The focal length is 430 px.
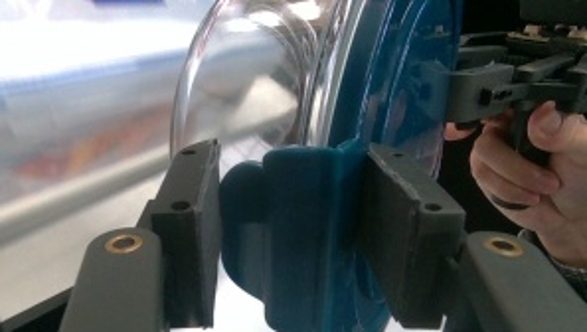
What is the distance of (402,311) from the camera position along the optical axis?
0.292ft

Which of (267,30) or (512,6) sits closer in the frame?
(267,30)

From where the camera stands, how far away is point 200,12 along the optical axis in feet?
0.729

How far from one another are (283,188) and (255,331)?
364mm

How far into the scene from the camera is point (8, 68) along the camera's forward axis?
0.404ft

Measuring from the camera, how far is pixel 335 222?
0.104m

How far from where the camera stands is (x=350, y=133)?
0.115 m

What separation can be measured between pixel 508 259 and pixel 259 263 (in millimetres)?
68

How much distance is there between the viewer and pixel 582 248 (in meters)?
0.317

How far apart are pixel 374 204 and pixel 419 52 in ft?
0.292

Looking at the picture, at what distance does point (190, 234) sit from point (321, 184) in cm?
3.5

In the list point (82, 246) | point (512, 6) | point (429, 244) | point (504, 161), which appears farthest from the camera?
point (512, 6)

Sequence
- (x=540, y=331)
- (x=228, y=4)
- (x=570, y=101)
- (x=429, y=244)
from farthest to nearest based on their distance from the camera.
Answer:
(x=570, y=101) → (x=228, y=4) → (x=429, y=244) → (x=540, y=331)

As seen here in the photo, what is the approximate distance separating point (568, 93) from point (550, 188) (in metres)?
0.085

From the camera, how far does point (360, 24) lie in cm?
11.8

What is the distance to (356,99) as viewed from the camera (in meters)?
0.115

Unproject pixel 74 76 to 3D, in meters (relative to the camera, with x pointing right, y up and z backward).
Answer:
(-0.072, 0.030, -0.137)

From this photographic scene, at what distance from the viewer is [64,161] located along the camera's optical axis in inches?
6.40

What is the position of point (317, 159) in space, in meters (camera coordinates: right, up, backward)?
(0.005, 0.001, -0.101)

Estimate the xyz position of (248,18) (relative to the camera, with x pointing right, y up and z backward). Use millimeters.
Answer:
(-16, 52, -154)

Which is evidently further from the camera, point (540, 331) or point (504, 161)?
point (504, 161)

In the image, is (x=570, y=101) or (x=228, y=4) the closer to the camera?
(x=228, y=4)
